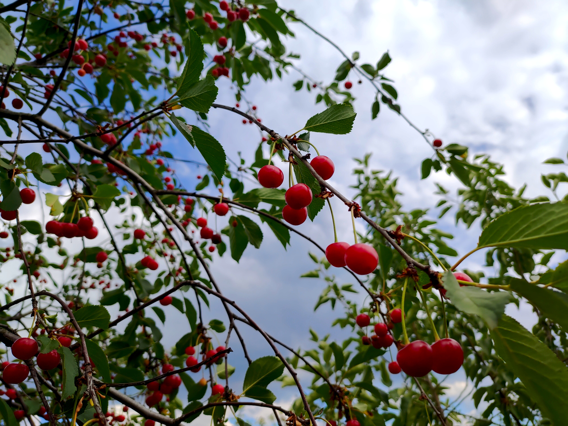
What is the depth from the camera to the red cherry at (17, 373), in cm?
34.4
